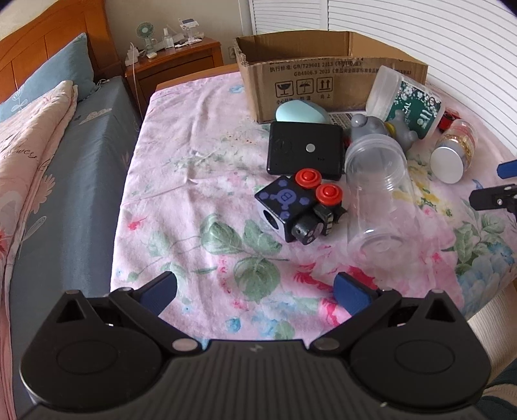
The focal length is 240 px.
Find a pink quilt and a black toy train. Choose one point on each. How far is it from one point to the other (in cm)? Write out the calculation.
Pink quilt: at (189, 219), depth ≈ 20.0 cm
Black toy train: at (302, 209), depth ≈ 15.8 cm
Gap in the image plane ≈ 8.8 cm
Depth gap = 20.0 - 15.8 = 4.2 cm
Total distance = √(gap in the image plane² + depth gap²) = √(8.8² + 4.2²) = 9.8 cm
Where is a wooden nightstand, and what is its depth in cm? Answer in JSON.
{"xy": [202, 56], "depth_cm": 94.7}
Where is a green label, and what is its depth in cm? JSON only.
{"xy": [420, 105], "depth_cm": 19.7}
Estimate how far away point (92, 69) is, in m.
0.802
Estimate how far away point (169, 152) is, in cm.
25.9
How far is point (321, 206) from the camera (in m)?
0.159
